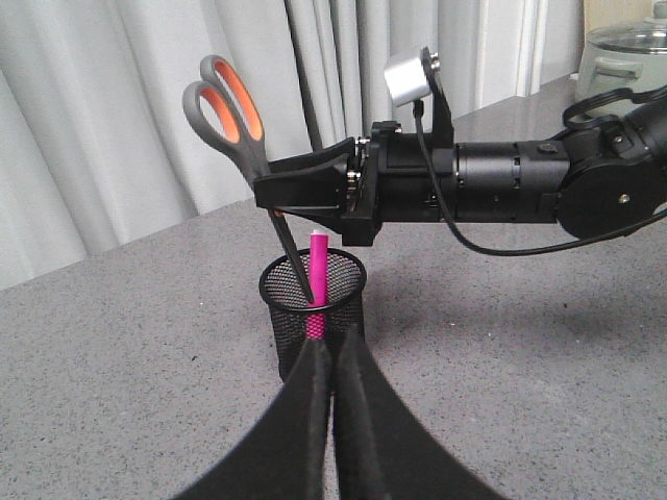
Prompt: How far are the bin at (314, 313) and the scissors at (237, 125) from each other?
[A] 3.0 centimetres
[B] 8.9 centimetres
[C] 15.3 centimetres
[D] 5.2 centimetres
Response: [C] 15.3 centimetres

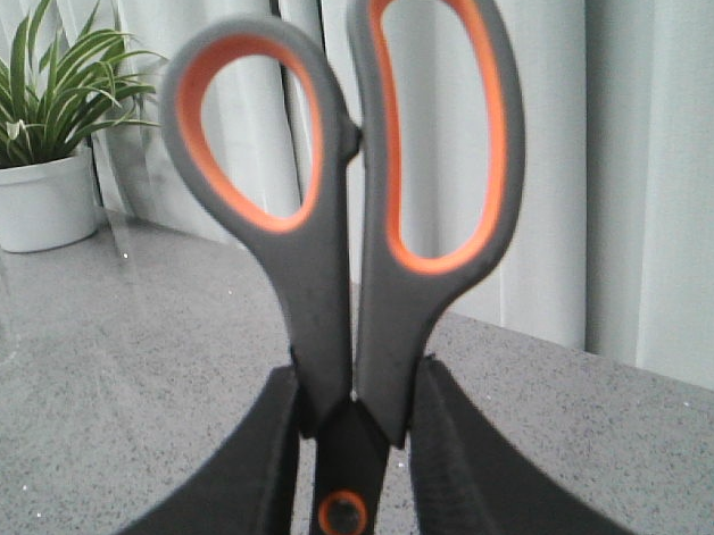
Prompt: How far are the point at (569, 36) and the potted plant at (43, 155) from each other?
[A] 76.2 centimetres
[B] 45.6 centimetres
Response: [A] 76.2 centimetres

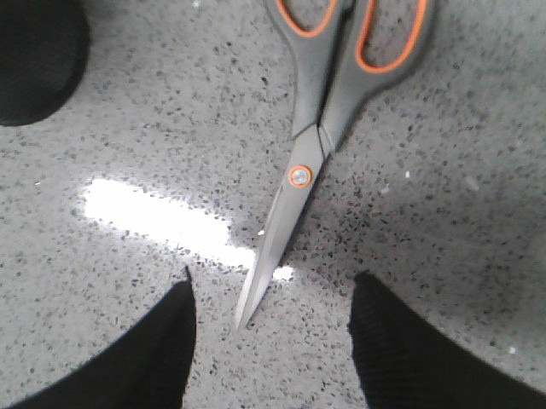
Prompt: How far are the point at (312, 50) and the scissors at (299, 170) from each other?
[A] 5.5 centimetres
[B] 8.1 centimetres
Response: [A] 5.5 centimetres

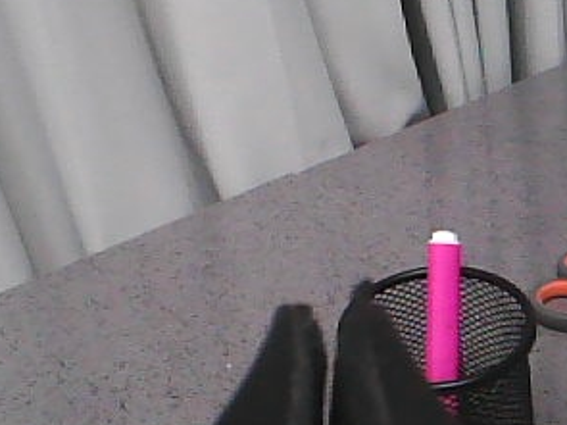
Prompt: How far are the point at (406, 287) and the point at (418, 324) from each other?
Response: 1.8 centimetres

